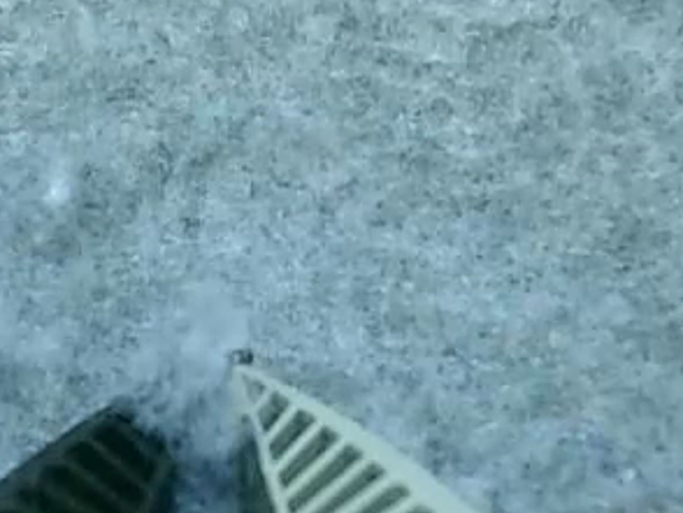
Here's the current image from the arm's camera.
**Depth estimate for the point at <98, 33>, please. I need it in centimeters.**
13.5cm or so.

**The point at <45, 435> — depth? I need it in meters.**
Estimated at 0.131m.

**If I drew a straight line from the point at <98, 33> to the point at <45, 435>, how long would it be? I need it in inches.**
Just about 2.1in.

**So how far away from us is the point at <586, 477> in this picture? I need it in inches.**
The camera is 5.1in from the point at <586, 477>.

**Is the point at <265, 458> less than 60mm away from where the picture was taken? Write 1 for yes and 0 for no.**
0

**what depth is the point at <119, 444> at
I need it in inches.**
Roughly 4.6in.

